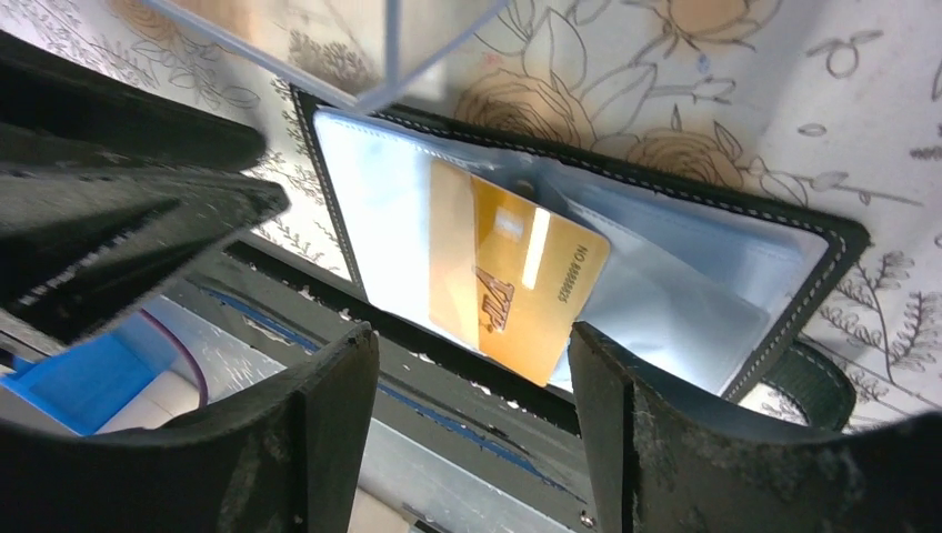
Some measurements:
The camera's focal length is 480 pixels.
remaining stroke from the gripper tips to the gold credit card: 0.5in.
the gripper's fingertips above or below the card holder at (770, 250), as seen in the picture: Below.
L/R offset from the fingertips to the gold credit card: Right by 0.5in.
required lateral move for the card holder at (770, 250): Right.
